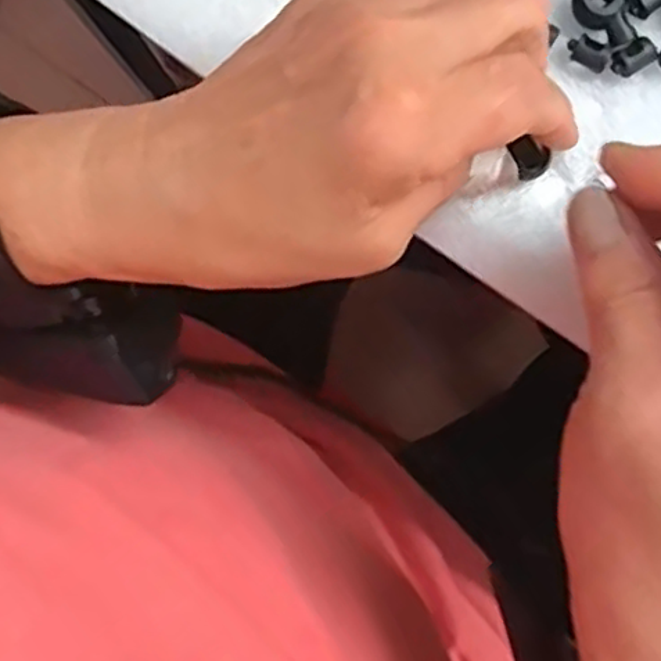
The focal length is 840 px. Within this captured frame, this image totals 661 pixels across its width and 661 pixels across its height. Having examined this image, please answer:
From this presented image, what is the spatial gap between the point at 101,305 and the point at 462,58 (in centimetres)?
13.7

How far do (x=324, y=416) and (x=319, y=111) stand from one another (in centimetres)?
28.5

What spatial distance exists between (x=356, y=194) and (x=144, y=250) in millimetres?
60

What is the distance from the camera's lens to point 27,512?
0.835 feet

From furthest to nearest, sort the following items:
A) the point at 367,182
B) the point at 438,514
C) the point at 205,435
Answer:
the point at 438,514, the point at 205,435, the point at 367,182

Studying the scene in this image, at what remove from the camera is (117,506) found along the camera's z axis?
0.920ft

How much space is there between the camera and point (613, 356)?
193 millimetres

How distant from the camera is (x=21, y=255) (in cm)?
23.4

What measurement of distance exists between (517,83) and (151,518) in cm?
17.9

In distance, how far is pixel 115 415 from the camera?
12.55 inches

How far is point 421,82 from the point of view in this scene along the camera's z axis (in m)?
0.199

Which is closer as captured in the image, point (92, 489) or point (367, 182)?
point (367, 182)

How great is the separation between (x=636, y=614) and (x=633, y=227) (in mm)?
94

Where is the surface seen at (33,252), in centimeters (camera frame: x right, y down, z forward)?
(-7.9, -2.2, 23.3)

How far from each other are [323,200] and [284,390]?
27.4 cm

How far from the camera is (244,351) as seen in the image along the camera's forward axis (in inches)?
18.54

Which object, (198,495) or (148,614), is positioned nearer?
(148,614)

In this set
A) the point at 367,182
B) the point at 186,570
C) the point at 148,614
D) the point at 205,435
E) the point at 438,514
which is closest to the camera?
the point at 367,182

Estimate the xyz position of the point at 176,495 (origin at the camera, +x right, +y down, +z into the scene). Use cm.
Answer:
(-5.2, 5.6, 30.6)

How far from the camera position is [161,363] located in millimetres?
287

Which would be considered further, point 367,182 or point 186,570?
point 186,570

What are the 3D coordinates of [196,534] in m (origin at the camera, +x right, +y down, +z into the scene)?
(-0.044, 0.066, 0.295)

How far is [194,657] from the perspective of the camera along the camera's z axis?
25.0 cm
